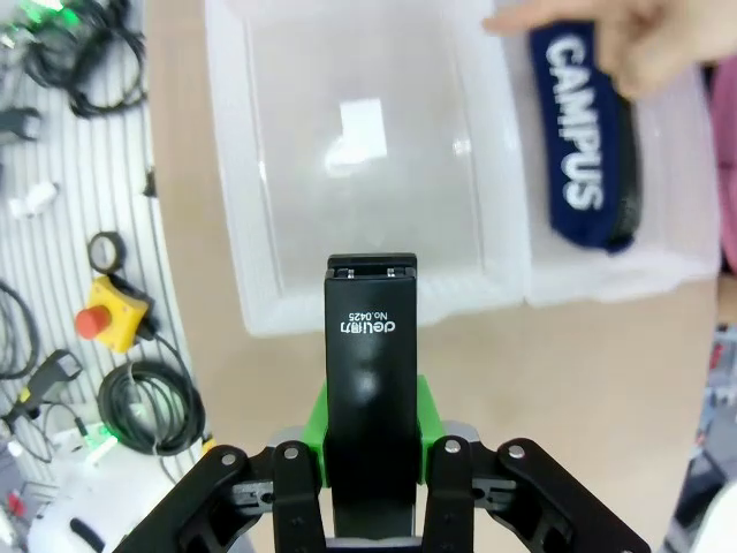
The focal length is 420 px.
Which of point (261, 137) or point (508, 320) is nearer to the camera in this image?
point (261, 137)

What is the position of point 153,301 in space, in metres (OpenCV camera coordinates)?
(-0.296, 0.023, 0.521)

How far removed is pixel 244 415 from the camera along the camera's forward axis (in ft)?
1.321

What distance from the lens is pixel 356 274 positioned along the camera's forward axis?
121 millimetres

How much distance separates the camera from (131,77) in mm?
458

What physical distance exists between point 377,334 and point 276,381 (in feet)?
1.005

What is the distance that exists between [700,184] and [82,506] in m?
0.788

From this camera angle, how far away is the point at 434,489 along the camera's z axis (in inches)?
3.49

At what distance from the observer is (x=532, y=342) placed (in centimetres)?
38.6

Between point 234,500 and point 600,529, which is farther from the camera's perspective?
point 234,500

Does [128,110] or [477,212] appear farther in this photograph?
[128,110]

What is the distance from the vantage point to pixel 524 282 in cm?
30.0

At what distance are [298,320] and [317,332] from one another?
0.075 m

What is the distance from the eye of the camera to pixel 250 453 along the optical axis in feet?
1.349

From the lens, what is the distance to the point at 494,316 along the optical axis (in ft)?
1.253

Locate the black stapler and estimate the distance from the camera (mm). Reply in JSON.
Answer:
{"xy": [371, 380], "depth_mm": 114}

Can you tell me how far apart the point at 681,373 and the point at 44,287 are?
89.7 cm

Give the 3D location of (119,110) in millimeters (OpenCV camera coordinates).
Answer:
(-344, -240, 468)
